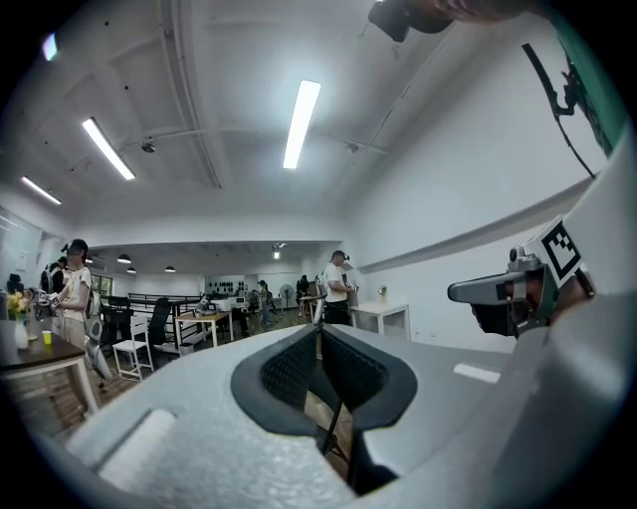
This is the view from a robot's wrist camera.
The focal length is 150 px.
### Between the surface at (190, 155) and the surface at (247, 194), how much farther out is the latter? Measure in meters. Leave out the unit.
1.04

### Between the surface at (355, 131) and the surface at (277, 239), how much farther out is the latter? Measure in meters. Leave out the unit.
1.15

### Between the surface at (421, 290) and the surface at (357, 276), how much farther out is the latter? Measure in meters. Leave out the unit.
1.36

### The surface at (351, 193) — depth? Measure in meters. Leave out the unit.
3.30

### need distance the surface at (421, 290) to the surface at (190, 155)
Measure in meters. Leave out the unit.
4.59

